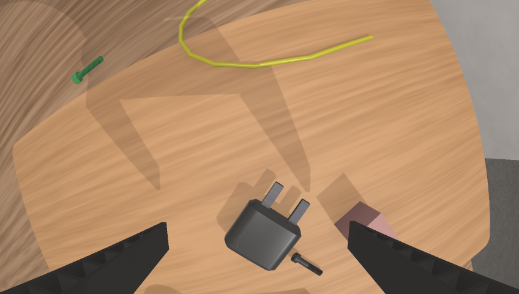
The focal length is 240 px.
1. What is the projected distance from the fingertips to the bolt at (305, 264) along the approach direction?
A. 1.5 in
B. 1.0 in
A
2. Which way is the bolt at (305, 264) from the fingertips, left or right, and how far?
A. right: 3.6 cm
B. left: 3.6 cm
A
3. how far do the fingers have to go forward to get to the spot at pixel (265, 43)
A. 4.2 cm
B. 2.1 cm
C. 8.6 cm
A
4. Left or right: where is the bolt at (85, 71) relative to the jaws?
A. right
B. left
B
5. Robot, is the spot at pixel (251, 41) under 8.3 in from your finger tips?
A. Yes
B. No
A
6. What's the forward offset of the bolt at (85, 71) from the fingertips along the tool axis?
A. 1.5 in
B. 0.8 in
A
